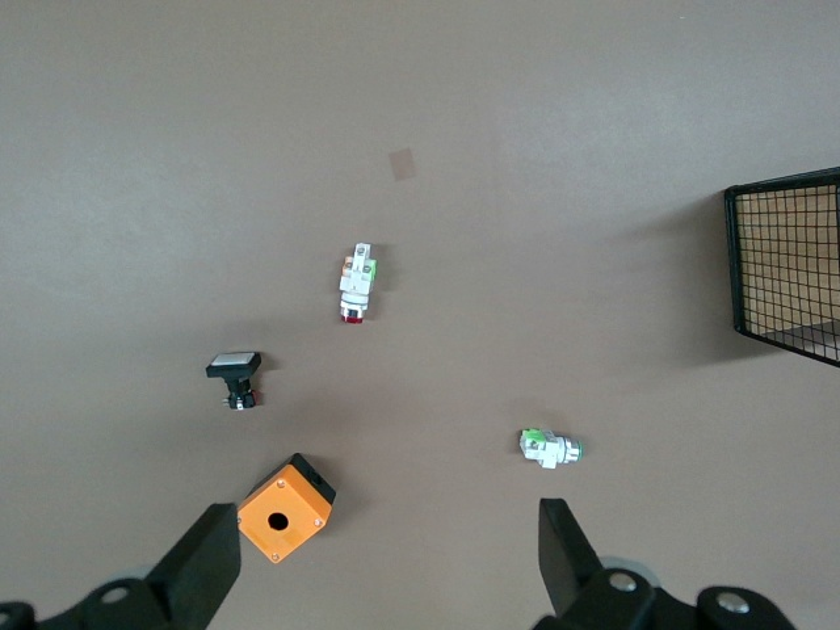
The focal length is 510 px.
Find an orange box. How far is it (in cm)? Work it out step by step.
Pixel: (286, 508)
Edges: (260, 482), (311, 536)
Size in the image = sqrt((311 - 260)^2 + (536 - 482)^2) = 74 px
Physical size ≈ 7.9 cm
Distance = focal length * physical size / size in the image = 510 * 7.9 / 74 = 54.4 cm
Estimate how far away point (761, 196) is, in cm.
48.4
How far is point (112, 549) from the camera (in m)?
0.612
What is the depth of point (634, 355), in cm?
55.9
